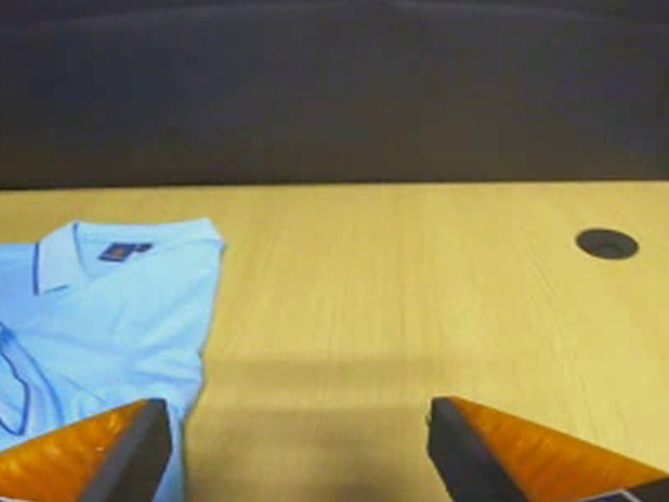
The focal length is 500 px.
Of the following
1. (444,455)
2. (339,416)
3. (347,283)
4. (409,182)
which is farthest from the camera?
(409,182)

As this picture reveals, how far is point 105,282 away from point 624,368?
1.295ft

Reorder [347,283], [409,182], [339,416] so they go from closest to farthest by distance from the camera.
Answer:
[339,416] → [347,283] → [409,182]

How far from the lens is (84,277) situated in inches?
14.96

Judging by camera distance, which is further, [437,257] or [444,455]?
[437,257]

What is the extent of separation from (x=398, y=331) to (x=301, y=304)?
0.075 metres

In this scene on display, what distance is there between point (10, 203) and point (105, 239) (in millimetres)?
217

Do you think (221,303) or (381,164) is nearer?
(221,303)

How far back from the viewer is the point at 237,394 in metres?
0.284

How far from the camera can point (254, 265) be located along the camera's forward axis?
1.346 ft

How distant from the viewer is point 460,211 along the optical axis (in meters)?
0.477

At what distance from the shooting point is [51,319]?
12.99 inches

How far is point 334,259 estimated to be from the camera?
1.360 ft

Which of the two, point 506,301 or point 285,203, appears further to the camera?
point 285,203

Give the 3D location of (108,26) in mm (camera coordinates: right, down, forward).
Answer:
(-206, -237, 380)

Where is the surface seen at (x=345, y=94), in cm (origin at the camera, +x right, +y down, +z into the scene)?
(1.3, -16.7, 44.8)

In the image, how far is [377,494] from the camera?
8.68 inches

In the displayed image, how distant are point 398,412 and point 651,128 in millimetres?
460

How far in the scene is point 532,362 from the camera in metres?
0.296

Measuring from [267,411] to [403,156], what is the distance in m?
0.334

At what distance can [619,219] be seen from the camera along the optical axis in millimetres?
453

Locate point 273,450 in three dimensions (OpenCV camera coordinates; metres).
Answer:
(-0.030, 0.123, 0.246)

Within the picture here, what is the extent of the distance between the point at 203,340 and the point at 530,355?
0.220 meters
